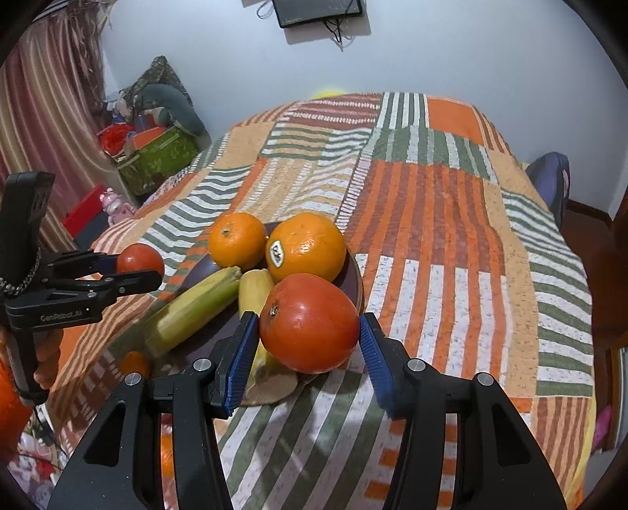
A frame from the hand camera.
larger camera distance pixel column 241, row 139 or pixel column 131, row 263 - pixel column 241, row 139
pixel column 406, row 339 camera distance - 163 millimetres
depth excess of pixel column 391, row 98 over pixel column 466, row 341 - 299 millimetres
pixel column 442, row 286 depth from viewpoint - 181 millimetres
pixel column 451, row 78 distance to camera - 740 millimetres
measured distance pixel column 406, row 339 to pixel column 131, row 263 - 231 millimetres
